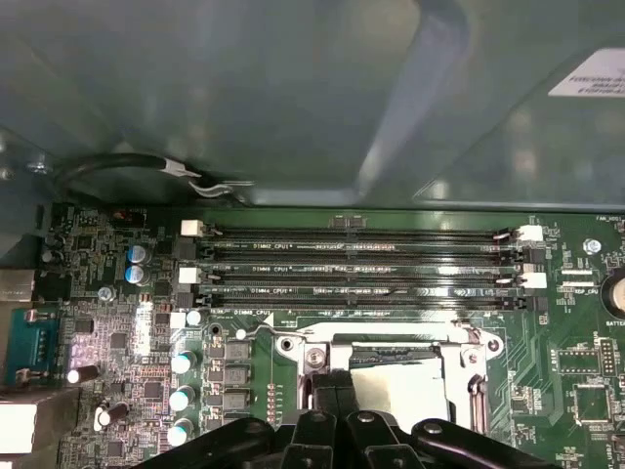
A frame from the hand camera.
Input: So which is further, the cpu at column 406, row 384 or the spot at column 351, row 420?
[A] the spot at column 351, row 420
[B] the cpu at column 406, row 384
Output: [B]
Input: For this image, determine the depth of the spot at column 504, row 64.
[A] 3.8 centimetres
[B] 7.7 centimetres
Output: [B]
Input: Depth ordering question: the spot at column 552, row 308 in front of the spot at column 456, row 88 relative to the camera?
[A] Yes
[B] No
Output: [B]
